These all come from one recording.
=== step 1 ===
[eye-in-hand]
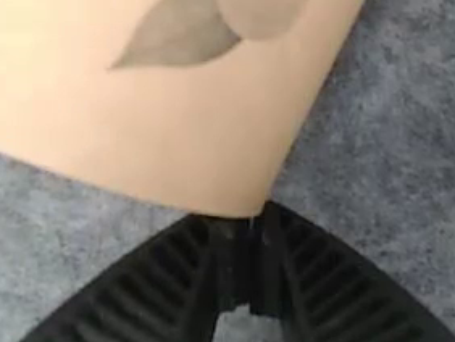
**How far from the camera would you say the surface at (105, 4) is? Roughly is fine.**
85 millimeters

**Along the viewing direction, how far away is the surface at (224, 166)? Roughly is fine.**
97 millimeters

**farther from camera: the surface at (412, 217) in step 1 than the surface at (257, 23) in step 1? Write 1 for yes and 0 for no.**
1

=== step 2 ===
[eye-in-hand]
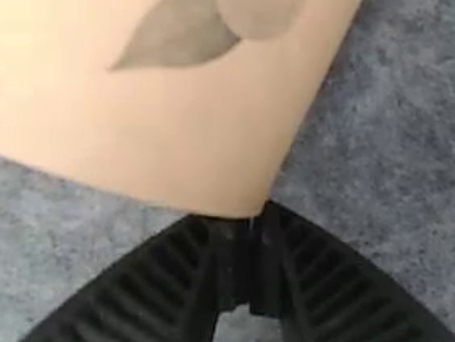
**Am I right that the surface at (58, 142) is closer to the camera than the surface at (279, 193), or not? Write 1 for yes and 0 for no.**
1

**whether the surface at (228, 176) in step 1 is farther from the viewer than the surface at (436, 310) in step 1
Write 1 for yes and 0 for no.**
0

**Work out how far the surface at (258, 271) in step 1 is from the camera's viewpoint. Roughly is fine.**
121 millimeters

